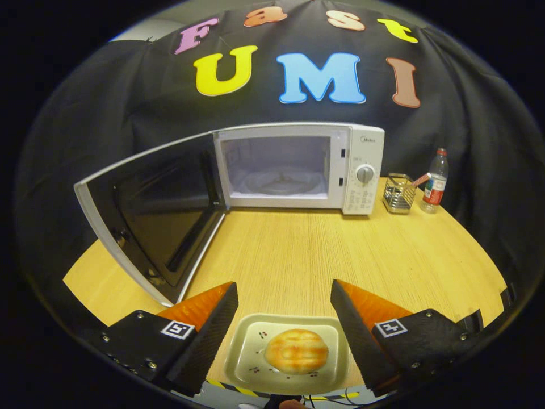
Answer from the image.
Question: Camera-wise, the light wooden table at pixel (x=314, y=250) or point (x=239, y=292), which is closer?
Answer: Point (x=239, y=292)

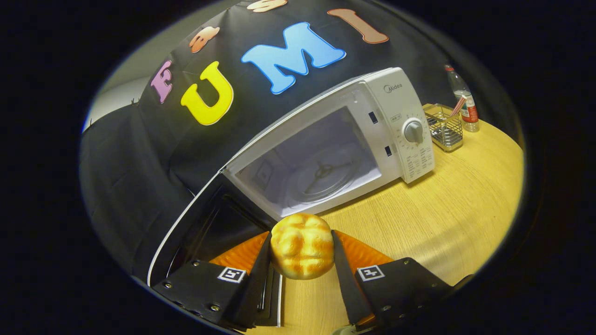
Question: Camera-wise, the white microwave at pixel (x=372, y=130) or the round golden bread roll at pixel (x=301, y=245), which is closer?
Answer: The round golden bread roll

